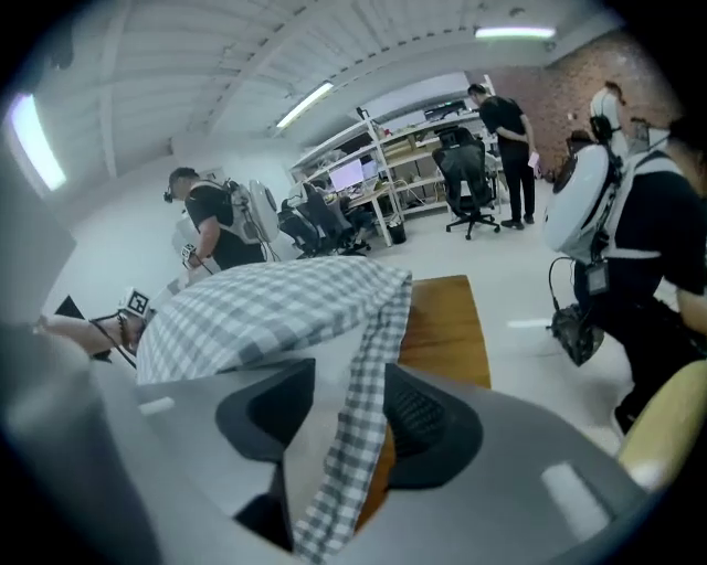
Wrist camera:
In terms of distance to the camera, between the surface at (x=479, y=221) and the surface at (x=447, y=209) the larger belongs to the surface at (x=447, y=209).
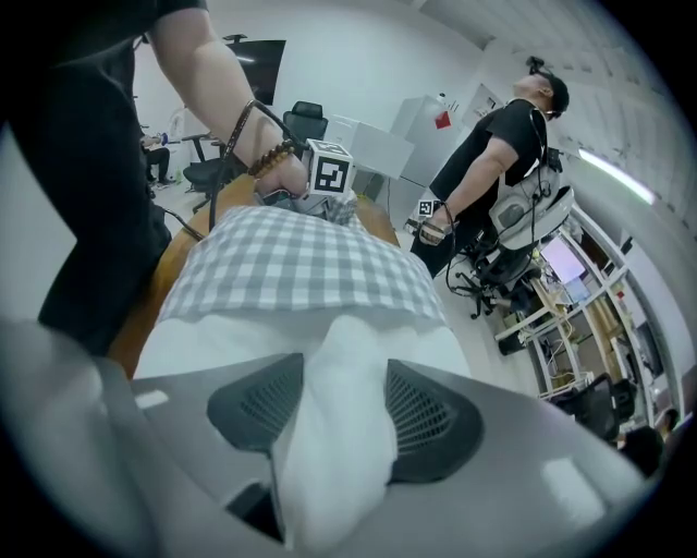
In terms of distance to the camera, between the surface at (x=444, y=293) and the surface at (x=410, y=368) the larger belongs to the surface at (x=444, y=293).
